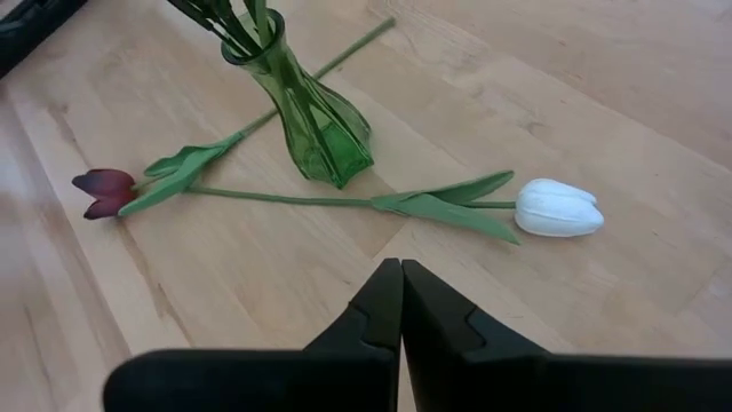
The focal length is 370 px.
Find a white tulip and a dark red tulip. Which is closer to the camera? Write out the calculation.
White tulip: at (558, 208), depth ≈ 21.1 cm
Dark red tulip: at (105, 191), depth ≈ 32.2 cm
Depths: 21.1 < 32.2
Closer: white tulip
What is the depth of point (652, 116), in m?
0.24
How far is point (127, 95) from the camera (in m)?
0.41
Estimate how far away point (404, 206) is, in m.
0.26
